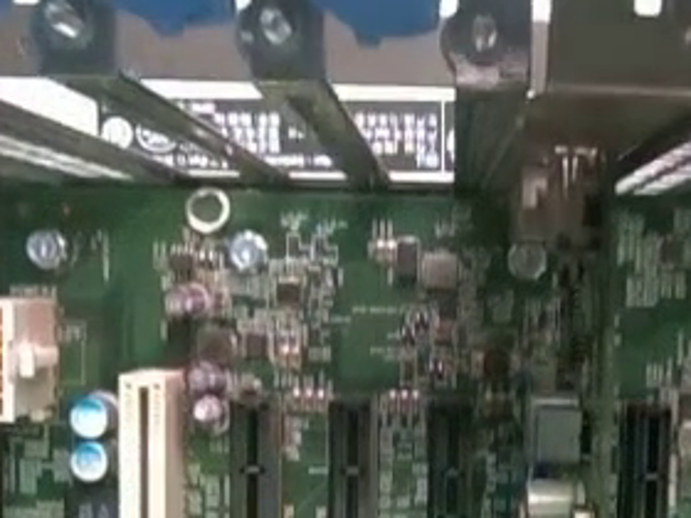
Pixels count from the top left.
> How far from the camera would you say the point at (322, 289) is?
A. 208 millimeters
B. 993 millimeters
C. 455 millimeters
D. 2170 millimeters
A
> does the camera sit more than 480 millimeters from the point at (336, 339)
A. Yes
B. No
B
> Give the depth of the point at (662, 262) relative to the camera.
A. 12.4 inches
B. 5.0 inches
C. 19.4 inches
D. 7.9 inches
D
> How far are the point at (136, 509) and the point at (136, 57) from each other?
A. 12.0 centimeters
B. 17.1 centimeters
A
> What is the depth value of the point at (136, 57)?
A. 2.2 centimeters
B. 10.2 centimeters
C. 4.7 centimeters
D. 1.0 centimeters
B
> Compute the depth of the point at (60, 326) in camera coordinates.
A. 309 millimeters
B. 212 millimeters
B
